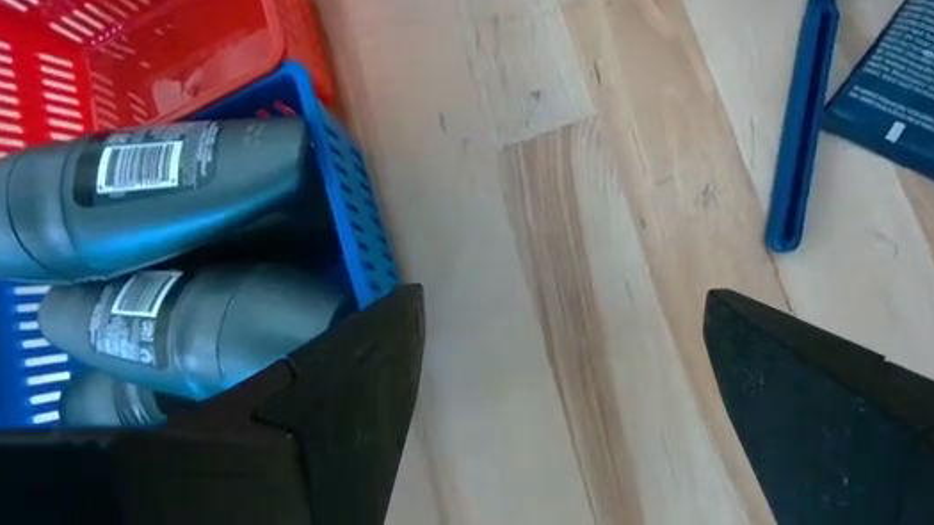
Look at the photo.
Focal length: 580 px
Gripper needs to go left or right to reach the blue basket at <24, 367>?
Answer: left
Is the red basket at <123, 2> sitting left or right of the fingertips?
Answer: left
tool tip to the dark blue tube at <913, 104>, distance please
Measure in cm. Number only.
Answer: 15.6
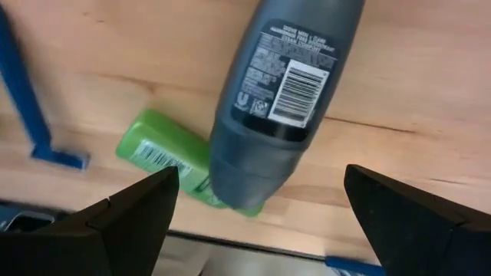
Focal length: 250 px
Gripper needs to go left or right to reach the green bottle?
Answer: left
